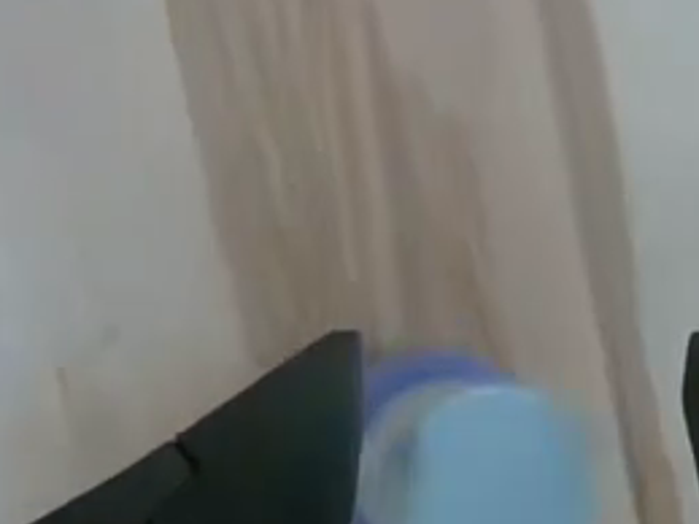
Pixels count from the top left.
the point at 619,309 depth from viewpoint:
21.7 centimetres
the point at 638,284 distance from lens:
21.9 centimetres
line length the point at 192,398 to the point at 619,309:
10.5 centimetres
